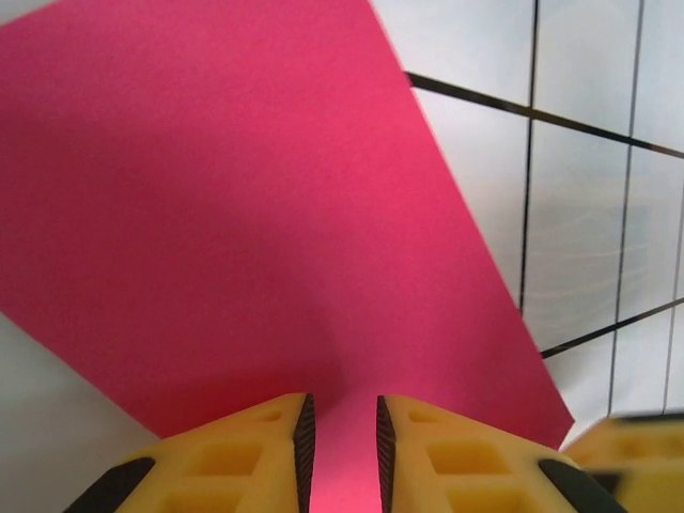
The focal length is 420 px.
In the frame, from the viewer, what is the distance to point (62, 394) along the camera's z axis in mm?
77

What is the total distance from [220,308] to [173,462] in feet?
0.112

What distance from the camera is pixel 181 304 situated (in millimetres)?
85

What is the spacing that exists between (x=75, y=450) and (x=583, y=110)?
0.217 m

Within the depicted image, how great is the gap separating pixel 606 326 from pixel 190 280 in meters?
0.223

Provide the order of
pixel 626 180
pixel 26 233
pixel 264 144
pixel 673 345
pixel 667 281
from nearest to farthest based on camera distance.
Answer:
pixel 26 233 → pixel 264 144 → pixel 626 180 → pixel 667 281 → pixel 673 345

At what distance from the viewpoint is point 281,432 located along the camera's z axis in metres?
0.072

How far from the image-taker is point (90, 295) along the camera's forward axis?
3.00 inches

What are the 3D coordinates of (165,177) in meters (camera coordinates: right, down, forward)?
(-0.034, -0.016, 0.081)

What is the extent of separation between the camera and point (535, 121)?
164 mm

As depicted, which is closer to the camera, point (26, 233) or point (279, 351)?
point (26, 233)

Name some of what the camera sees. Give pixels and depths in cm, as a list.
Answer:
- paper (235, 214): 9.0 cm

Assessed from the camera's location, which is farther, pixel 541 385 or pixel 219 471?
pixel 541 385

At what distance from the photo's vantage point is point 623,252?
0.228 meters

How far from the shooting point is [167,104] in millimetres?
80

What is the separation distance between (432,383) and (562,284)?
0.314 ft

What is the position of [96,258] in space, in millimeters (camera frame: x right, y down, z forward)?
(-44, 0, 76)

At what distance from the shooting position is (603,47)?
0.193 meters
